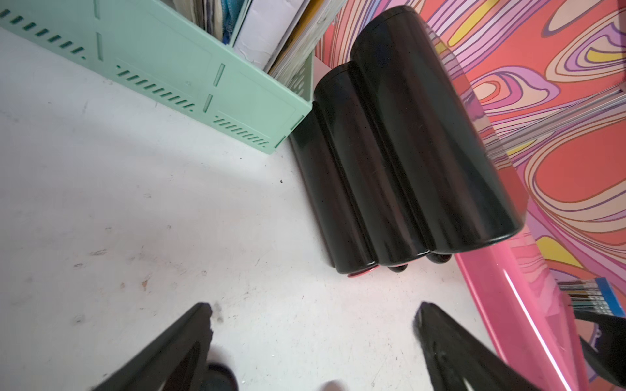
In this picture, how far from the camera is the point at (545, 188)?
Options: 0.29 meters | 0.64 meters
0.64 meters

What depth does the camera see the point at (306, 268) at?
Options: 1.06 meters | 0.51 meters | 0.25 meters
0.25 meters

Which is at a greater distance from the camera, the point at (255, 35) or the point at (560, 95)?
Options: the point at (255, 35) | the point at (560, 95)
the point at (560, 95)

What's the camera's distance to the point at (394, 203)?
Options: 0.39 meters | 0.75 meters | 0.10 meters | 0.20 meters
0.20 meters

Distance of the point at (351, 128) from the lens?
Options: 0.22 meters | 0.43 meters
0.22 meters

Estimate the camera's range to the point at (56, 158).
Options: 0.08 meters | 0.28 meters | 0.15 meters
0.15 meters

Give the 3D distance separating the point at (255, 35) and the point at (351, 128).
Options: 0.14 meters | 0.21 meters | 0.33 meters
0.14 meters

